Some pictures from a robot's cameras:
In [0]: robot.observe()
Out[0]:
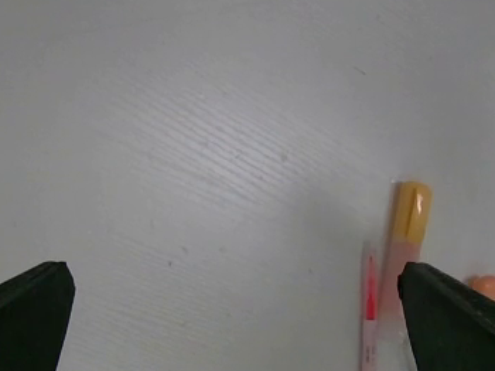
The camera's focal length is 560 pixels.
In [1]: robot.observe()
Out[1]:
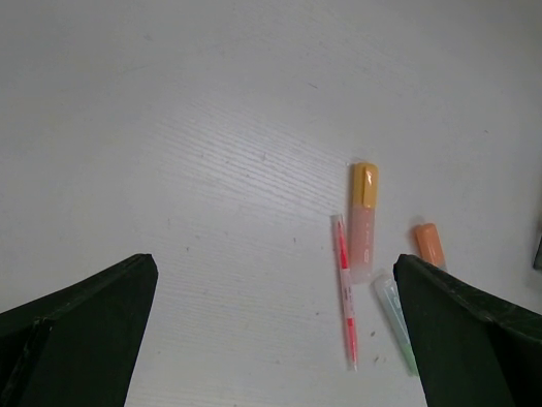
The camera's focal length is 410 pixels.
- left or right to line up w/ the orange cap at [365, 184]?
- right
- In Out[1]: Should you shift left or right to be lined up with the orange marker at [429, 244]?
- right
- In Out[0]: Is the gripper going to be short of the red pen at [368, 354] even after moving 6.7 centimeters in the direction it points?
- yes
